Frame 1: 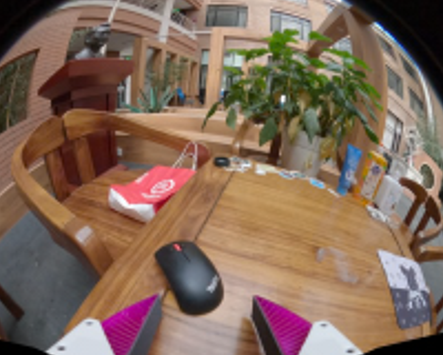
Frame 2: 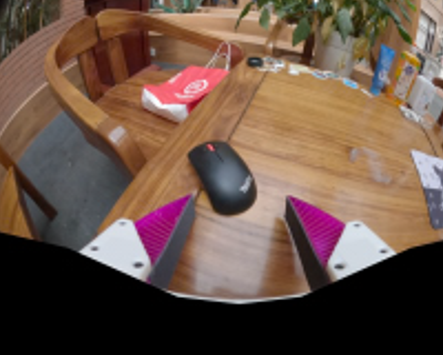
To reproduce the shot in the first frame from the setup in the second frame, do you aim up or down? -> Up
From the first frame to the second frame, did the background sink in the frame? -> No
